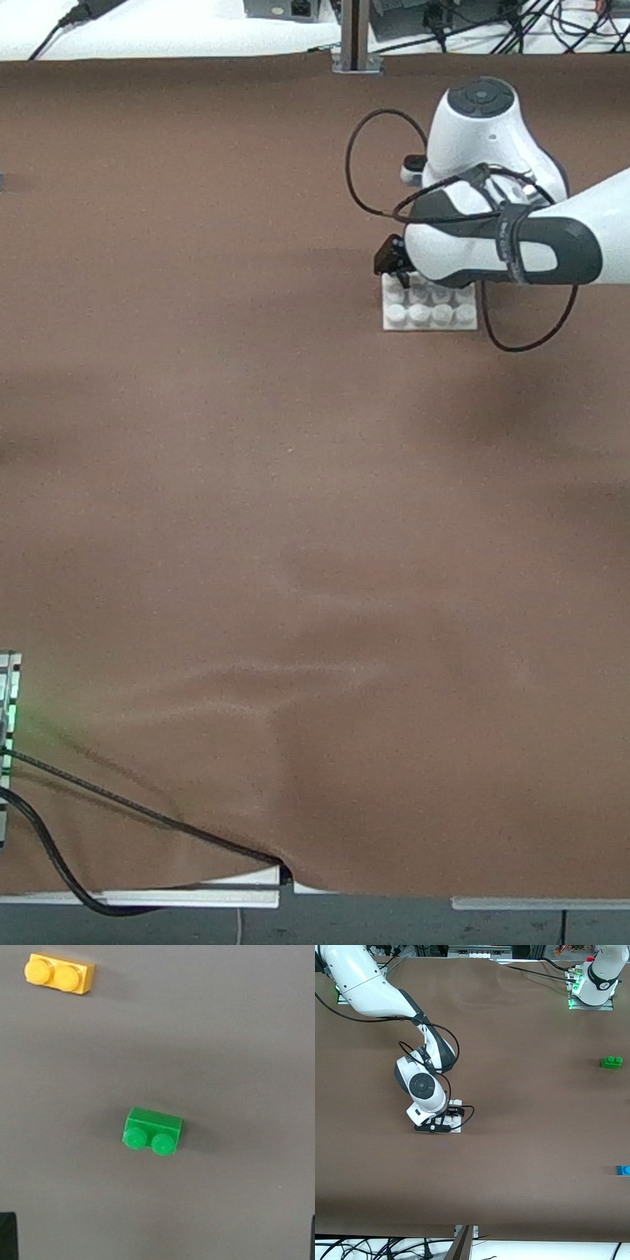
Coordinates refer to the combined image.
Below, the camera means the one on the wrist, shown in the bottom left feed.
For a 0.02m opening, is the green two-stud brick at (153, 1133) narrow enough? no
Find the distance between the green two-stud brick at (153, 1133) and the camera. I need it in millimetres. 564
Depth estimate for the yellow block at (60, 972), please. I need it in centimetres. 52.6
